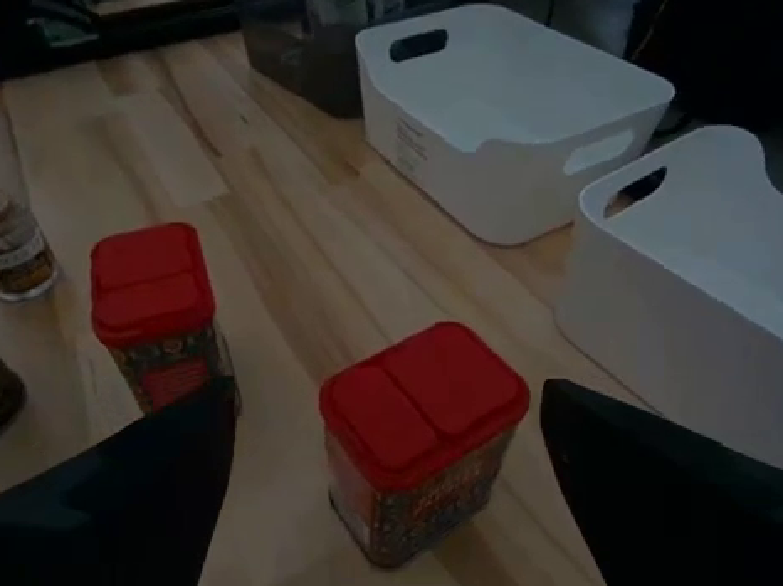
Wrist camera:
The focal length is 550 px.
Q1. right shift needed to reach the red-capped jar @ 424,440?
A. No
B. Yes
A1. B

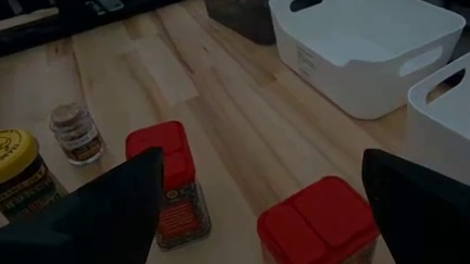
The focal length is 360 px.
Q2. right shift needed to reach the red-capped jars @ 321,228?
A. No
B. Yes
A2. B

